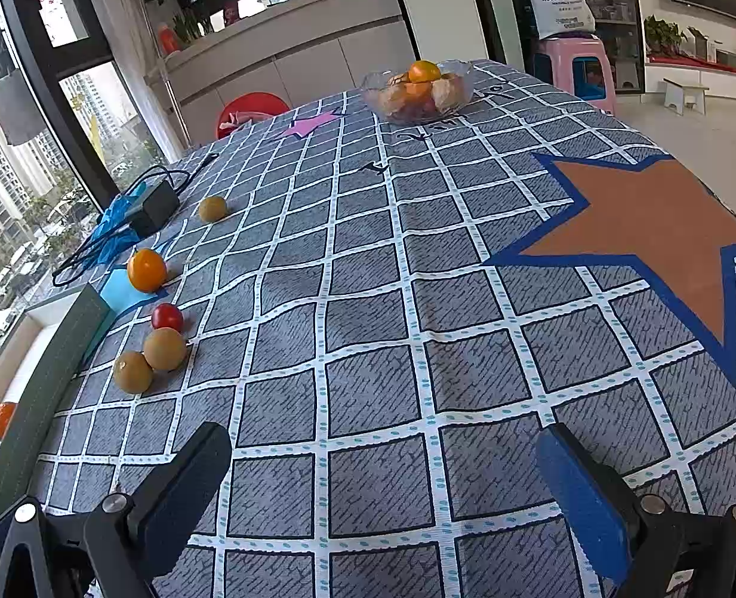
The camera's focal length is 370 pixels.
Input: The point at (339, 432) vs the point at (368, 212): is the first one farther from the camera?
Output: no
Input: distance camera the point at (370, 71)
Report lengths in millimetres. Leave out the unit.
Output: 1353
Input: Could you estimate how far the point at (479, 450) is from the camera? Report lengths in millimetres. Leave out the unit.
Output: 113
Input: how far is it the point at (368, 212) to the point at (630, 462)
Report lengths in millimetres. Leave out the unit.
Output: 206
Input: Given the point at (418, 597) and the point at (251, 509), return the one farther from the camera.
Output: point at (251, 509)
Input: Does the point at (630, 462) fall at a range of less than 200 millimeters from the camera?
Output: yes
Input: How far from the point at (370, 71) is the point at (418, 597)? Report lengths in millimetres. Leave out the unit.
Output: 1653
